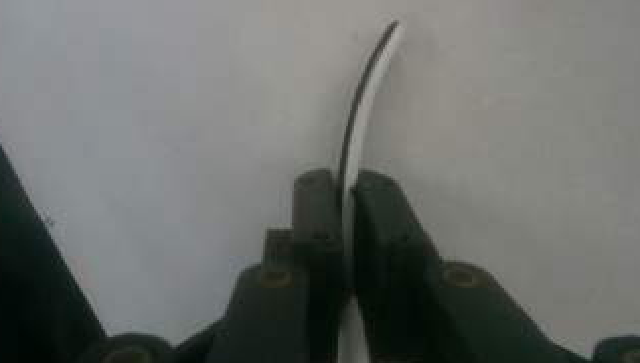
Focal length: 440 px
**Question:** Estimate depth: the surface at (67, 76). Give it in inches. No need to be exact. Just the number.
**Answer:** 5

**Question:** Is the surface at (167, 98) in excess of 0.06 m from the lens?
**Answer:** Yep.

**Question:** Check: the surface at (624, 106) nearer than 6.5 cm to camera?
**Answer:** Nope.

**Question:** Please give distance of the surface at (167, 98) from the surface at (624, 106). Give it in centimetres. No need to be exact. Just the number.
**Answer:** 12

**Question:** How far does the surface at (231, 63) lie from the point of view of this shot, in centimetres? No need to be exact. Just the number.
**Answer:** 12

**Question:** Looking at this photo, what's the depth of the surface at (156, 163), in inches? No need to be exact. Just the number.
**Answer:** 5

